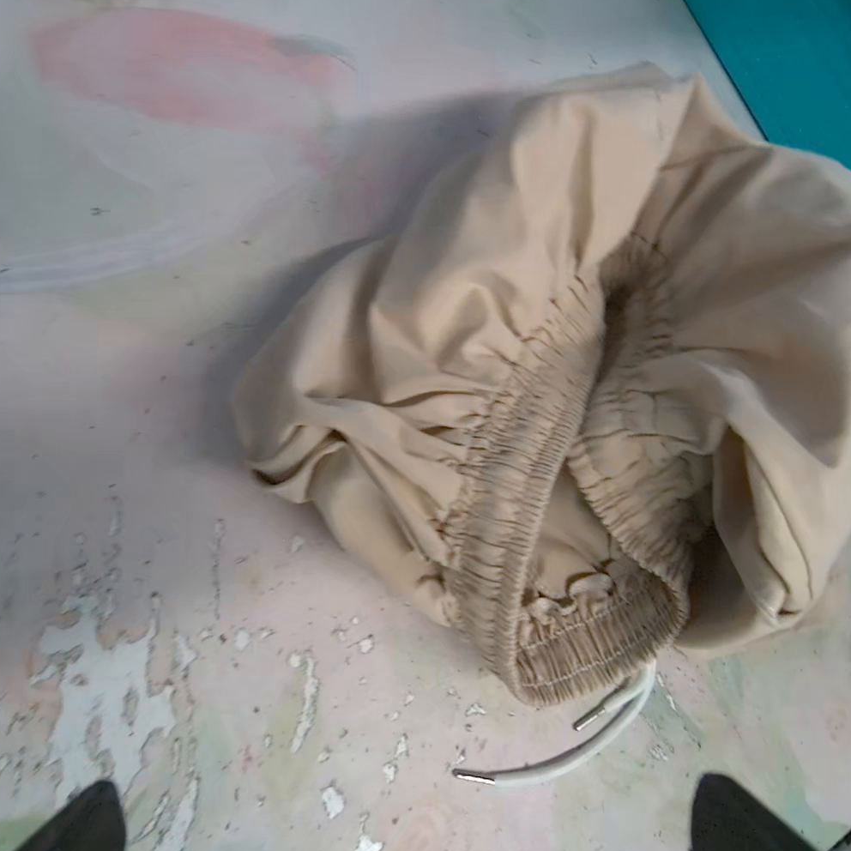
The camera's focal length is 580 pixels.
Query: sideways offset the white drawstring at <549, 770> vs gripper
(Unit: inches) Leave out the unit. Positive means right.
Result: 3.0
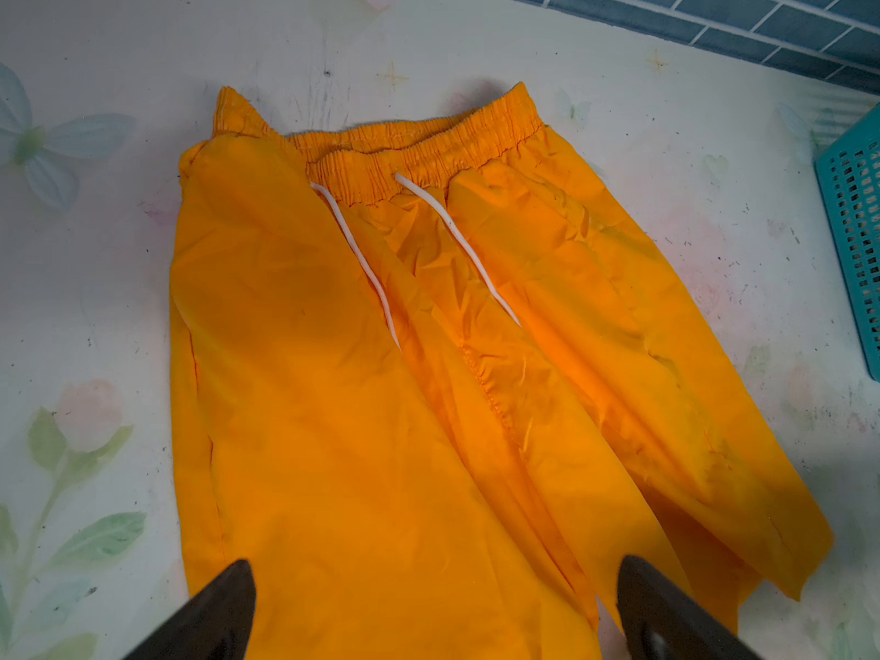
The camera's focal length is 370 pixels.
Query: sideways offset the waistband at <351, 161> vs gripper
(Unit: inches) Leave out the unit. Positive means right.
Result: -2.6
